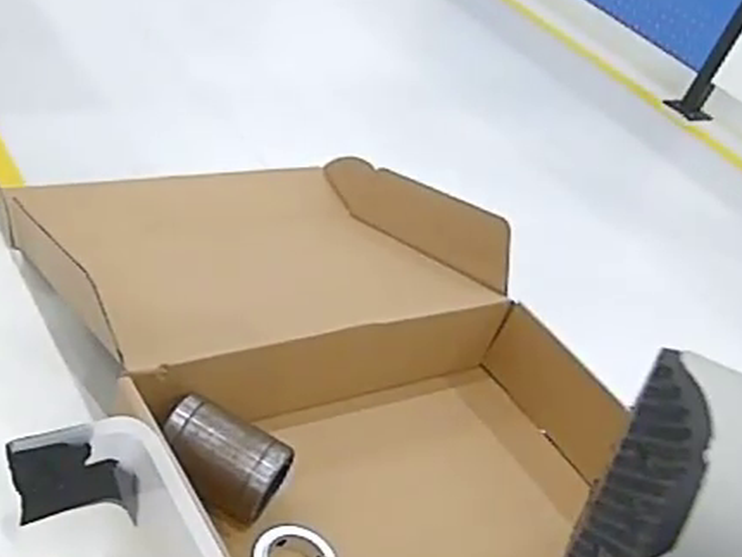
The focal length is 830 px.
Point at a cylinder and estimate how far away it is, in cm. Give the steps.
Pixel: (237, 469)
Edge pixels: (164, 425), (276, 492)
Apparent size = sqrt((276 - 164)**2 + (492 - 425)**2) = 131 px
Real size ~ 7.4 cm
Depth = focal length * real size / apparent size = 830 * 7.4 / 131 = 46.9 cm
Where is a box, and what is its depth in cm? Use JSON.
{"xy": [337, 304], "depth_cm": 57.9}
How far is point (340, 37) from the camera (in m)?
2.69
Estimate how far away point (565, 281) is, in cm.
196.7
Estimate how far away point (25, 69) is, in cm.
212.9
